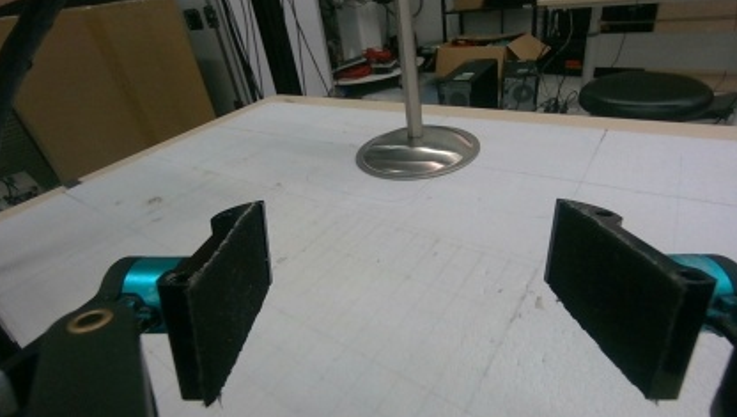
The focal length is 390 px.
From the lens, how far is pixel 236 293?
81 mm

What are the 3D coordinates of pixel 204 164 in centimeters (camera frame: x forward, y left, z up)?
(54.4, 23.2, 6.3)

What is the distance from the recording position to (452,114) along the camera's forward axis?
55.4 centimetres

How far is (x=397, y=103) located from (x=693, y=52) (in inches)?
64.13

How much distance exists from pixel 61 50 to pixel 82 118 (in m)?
0.26

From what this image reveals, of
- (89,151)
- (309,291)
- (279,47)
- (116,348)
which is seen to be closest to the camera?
(116,348)

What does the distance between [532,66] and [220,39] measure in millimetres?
1712

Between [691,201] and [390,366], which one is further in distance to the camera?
[691,201]

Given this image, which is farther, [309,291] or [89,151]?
[89,151]

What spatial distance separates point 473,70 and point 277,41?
3.085 ft

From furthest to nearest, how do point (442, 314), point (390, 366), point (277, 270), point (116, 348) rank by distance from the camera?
point (277, 270) → point (442, 314) → point (390, 366) → point (116, 348)

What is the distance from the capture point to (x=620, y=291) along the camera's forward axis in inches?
2.96

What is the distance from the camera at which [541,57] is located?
2366 millimetres

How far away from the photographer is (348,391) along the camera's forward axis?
215 millimetres

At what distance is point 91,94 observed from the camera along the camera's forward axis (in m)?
1.62

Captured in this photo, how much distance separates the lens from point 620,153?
0.39m

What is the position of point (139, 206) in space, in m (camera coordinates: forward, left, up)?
(0.458, 0.274, 0.002)

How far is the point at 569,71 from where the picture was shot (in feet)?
7.75

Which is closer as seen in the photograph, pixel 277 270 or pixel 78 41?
pixel 277 270

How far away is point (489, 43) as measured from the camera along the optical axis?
270.5 cm

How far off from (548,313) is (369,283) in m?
0.12

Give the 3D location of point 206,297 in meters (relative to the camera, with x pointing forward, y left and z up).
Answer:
(0.068, 0.029, -0.016)

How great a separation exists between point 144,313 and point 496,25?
3763 mm
